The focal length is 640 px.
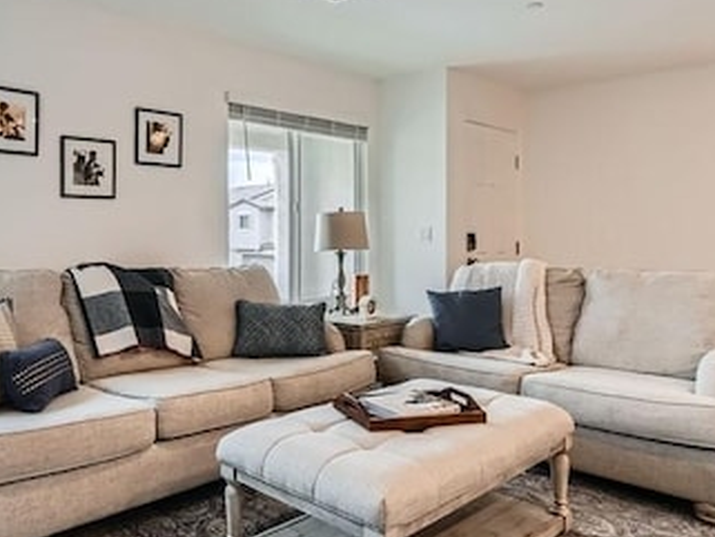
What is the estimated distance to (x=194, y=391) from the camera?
2.62 m

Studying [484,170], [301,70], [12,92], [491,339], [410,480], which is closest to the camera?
[410,480]

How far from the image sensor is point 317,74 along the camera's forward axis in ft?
15.4

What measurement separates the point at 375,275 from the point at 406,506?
11.6 ft

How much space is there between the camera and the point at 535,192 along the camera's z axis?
5932 mm

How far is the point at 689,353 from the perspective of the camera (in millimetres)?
3540

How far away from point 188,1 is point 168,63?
1.70ft

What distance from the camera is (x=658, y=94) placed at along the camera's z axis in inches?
211

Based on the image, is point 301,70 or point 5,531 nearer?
point 5,531

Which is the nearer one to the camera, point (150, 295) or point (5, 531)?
point (5, 531)

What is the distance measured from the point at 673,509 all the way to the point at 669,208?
291 cm

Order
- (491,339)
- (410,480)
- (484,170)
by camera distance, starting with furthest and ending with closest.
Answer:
1. (484,170)
2. (491,339)
3. (410,480)

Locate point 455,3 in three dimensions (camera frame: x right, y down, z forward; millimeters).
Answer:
(496, -1424, 3522)

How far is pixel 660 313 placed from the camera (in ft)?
12.1

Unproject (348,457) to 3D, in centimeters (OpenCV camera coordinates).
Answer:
(-4, 55, 195)

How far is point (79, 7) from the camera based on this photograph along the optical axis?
314cm

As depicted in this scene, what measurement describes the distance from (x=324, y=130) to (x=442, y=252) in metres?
1.25

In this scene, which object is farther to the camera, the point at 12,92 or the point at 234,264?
the point at 234,264

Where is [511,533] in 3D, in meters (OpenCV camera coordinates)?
(0.51, 0.94, 2.52)

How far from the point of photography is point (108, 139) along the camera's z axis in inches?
131

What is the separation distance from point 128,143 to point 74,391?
5.09 ft

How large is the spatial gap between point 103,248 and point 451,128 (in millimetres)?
2756

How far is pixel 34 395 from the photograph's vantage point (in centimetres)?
219
